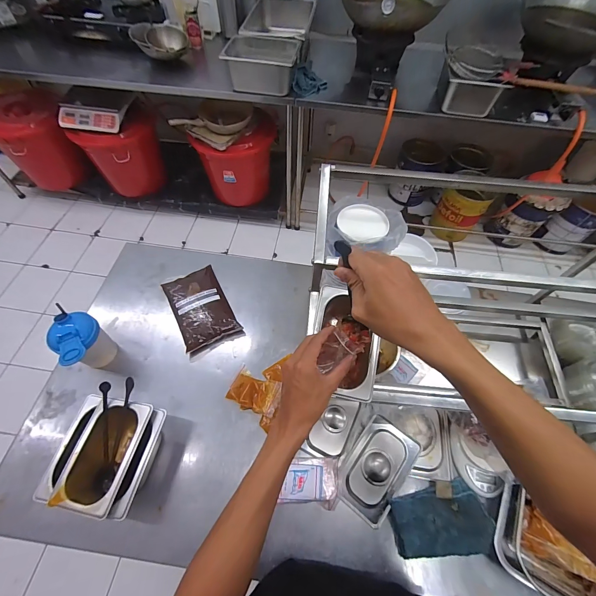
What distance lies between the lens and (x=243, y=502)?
37.0 centimetres

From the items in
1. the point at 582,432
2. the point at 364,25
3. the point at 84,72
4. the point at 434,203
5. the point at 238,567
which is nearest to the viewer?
the point at 238,567

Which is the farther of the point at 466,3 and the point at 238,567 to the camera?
the point at 466,3

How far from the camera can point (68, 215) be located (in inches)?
78.65

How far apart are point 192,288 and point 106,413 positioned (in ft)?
1.100

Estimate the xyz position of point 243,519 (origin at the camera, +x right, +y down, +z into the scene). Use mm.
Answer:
(-65, 262, 359)

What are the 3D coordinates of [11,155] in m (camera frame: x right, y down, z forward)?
(-1.639, -0.814, 1.729)

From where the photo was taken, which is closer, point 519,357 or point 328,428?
point 328,428

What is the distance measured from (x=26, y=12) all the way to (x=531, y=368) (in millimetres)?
2690

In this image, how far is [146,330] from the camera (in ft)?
2.516

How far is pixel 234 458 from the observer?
626 mm

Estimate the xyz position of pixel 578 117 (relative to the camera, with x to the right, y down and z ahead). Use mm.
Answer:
(1243, -801, 1348)

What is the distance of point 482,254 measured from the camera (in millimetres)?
2032

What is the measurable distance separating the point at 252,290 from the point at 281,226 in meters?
1.309

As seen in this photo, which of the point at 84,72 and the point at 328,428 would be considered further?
the point at 84,72

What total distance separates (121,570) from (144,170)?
198.2 centimetres

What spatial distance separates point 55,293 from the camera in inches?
68.49

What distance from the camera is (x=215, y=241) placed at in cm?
200.0

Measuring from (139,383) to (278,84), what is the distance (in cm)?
134.8

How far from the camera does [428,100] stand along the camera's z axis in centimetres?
165.9

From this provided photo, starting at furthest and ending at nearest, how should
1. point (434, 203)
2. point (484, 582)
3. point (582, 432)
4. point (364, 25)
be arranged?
1. point (434, 203)
2. point (364, 25)
3. point (582, 432)
4. point (484, 582)

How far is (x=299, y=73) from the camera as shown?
143.8cm

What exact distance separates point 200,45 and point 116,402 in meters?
1.877
